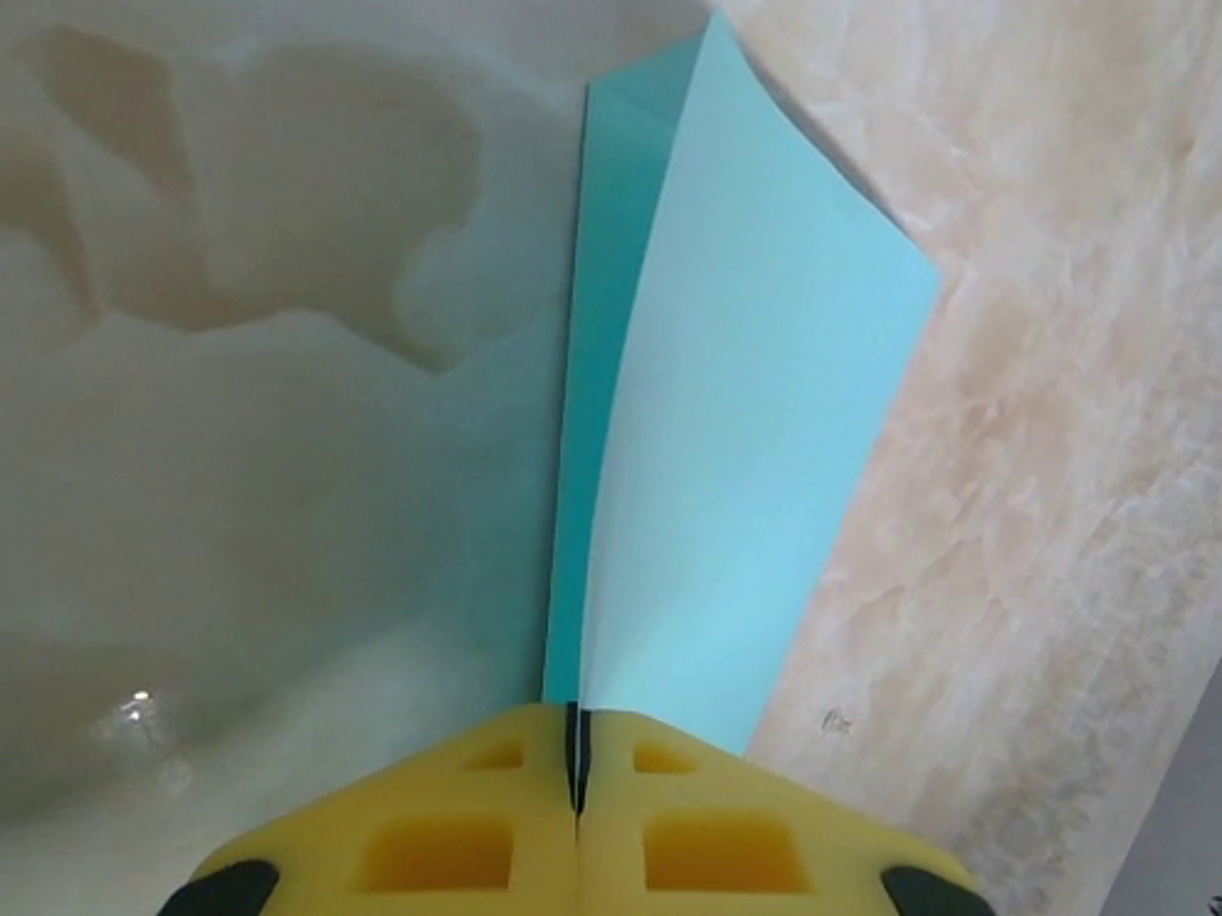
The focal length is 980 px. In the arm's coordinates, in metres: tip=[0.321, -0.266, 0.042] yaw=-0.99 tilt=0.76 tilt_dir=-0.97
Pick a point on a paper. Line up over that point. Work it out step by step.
Paper: at (749, 304)
Where the gripper would land: (419, 632)
Gap right in the image ≈ 0.052 m
Gap up in the image ≈ 0.028 m
Image right, in the arm's axes = (cos(yaw), sin(yaw)) = (cos(-0.99), sin(-0.99)) = (0.549, -0.836)
Image up, in the arm's axes = (-sin(yaw), cos(yaw)) = (0.836, 0.549)
Move = gap right · image right + gap up · image up = 0.052 · (0.549, -0.836) + 0.028 · (0.836, 0.549) = (0.052, -0.028) m
New position = tip + move = (0.321, -0.266) + (0.052, -0.028) = (0.373, -0.294) m
Distance to move = √(0.052² + (-0.028)²) = 0.059 m
Lined up to begin with (within 0.02 m)? 0.059 ≥ 0.02, so no
